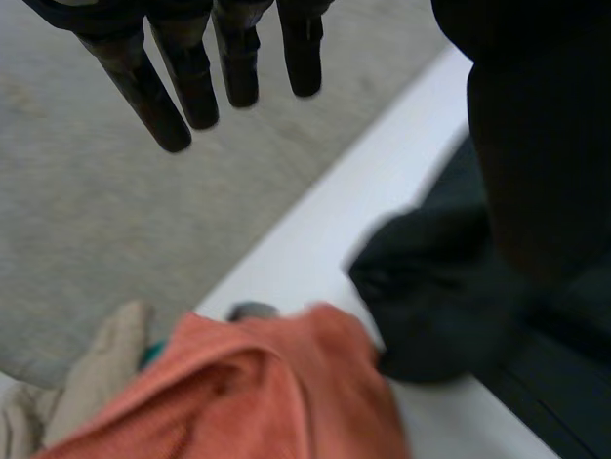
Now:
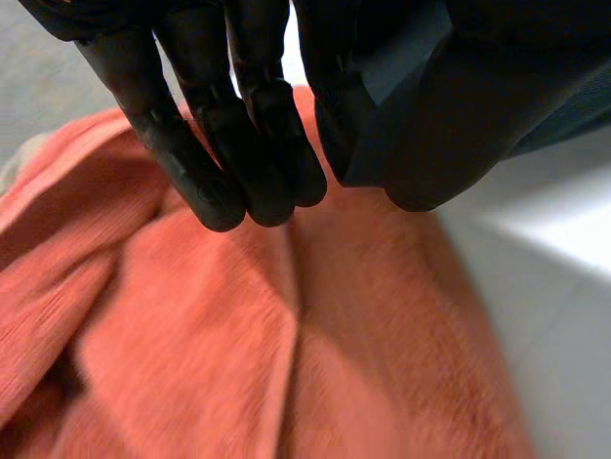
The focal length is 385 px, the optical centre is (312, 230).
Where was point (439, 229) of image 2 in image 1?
[399, 429]
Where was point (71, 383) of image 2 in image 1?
out of view
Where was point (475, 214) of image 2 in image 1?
[421, 423]
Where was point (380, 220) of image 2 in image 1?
[365, 416]
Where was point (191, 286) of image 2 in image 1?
[241, 449]
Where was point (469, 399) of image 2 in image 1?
out of view
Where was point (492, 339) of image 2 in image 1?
out of view
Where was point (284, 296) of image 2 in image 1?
out of view
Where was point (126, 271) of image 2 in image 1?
[197, 433]
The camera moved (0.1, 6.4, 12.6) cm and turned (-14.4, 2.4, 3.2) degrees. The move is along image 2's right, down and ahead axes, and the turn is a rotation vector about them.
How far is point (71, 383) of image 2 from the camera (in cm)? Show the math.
In image 1: out of view, so can't triangulate
Depth ≈ 18.9 cm
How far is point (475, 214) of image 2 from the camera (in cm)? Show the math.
In image 1: (421, 423)
Lens distortion: small
Corrected for the turn = (421, 423) rotated by (14.4, -2.4, -3.2) degrees = (402, 307)
Parallax in y = 307 - 214 = 93 px
Pixels from centre = 307 - 230 = 77 px
Depth = (focal length · move down - pixels from centre · move ahead) / parallax = (385 · 6.4 - 77 · 12.6) / 93 = (2464 - 970.2) / 93 = 1493.8 / 93 = 16.1 cm
